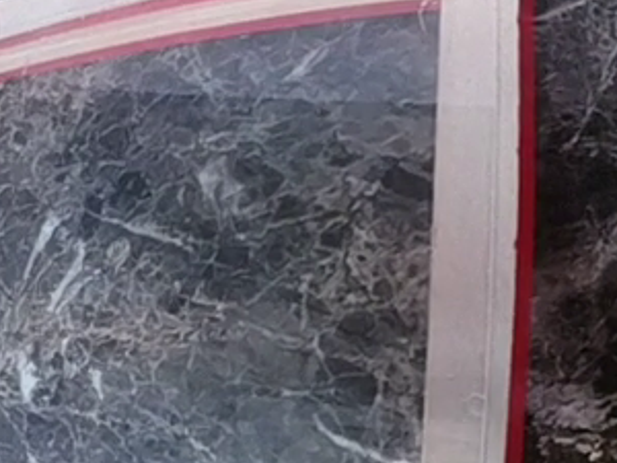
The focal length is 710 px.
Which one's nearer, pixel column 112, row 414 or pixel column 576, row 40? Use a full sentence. Checking pixel column 112, row 414 against pixel column 576, row 40, the one with less depth is pixel column 576, row 40.
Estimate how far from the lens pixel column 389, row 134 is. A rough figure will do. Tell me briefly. The camera is separated from pixel column 389, row 134 by 16cm.
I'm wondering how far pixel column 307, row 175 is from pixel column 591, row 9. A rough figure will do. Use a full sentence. The actual distance between pixel column 591, row 9 and pixel column 307, row 175 is close to 8cm.
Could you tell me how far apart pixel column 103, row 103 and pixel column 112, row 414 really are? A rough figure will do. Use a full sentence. The distance of pixel column 103, row 103 from pixel column 112, row 414 is about 9cm.
